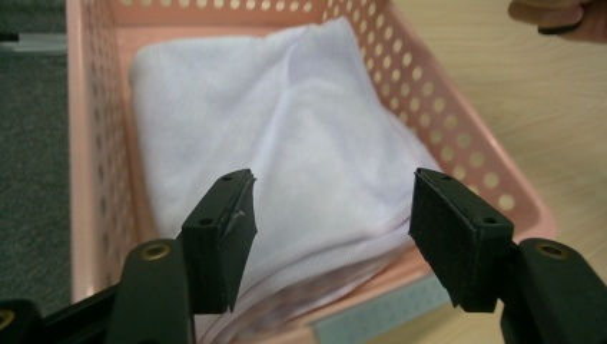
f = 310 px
I want to know how far the pink perforated basket @ <458, 108> is from the folded white towel @ <287, 144>. (in cm) Format: JSON -> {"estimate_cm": 11.5}
How much further from the camera does the pink perforated basket @ <458, 108> appear to be than the surface at <331, 308>? (in cm) Format: JSON -> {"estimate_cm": 9.0}
How distant is the surface at <394, 131> from the surface at <68, 267>? (in cm) Format: JSON -> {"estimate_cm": 85.8}
What depth does the camera see the surface at <88, 106> at? (in cm) Format: JSON -> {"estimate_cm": 12.8}
How much farther off is the surface at <394, 131> than the folded white towel @ <287, 144>? (in cm) Format: JSON -> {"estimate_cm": 3.1}
